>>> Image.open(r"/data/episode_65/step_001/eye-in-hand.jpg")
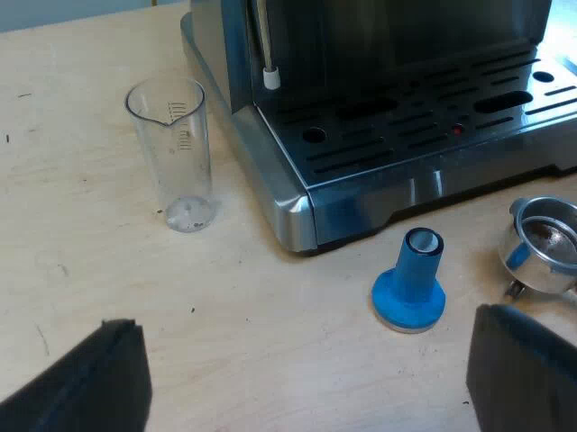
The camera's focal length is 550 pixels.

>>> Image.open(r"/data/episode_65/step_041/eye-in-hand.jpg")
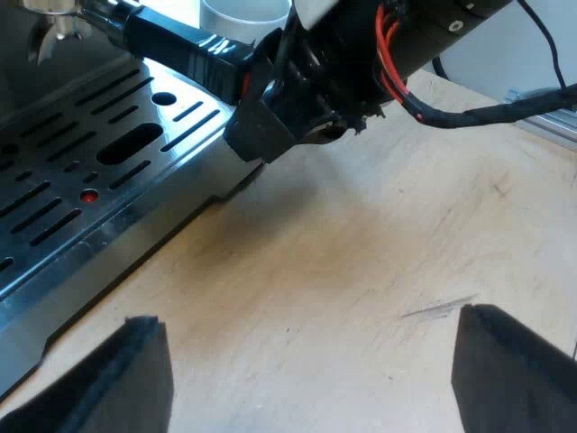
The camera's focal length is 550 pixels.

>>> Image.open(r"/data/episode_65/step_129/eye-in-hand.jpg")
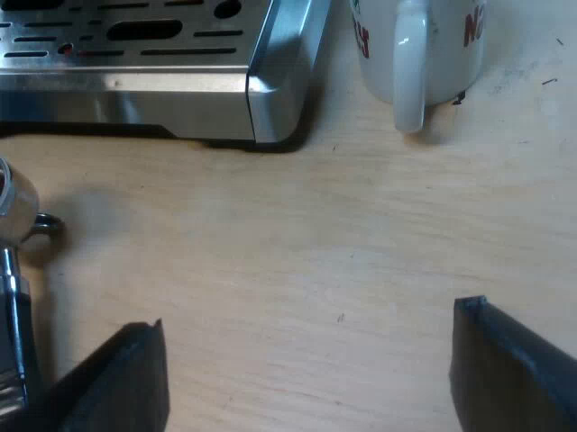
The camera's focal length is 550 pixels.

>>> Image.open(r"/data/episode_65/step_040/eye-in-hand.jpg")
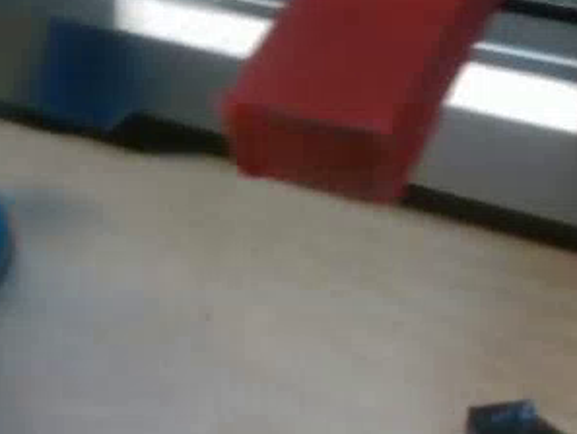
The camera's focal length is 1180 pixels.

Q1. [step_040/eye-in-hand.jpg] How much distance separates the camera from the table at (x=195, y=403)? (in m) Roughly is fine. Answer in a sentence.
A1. The depth is 0.30 meters.

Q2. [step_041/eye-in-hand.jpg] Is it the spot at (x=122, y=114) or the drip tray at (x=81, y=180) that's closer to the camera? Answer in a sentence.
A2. The drip tray at (x=81, y=180) is the nearer one.

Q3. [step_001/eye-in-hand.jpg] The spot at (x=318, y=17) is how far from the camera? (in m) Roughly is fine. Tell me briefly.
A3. Depth: 0.42 meters.

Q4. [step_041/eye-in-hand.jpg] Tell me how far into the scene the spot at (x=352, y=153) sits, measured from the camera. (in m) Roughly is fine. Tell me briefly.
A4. 0.51 meters from the camera.

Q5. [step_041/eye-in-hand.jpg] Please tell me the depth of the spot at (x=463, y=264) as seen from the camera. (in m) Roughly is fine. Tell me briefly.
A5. Roughly 0.43 meters.

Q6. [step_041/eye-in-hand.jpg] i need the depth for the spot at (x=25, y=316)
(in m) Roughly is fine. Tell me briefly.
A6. Looks like 0.29 meters.

